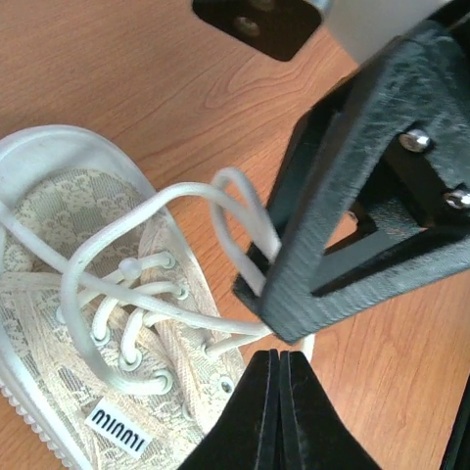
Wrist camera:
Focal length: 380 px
> If the shoe were nudged away from the picture's centre line, which way would it travel, left or right?
left
> For someone behind the camera facing the same way, is the shoe on their right-hand side?
no
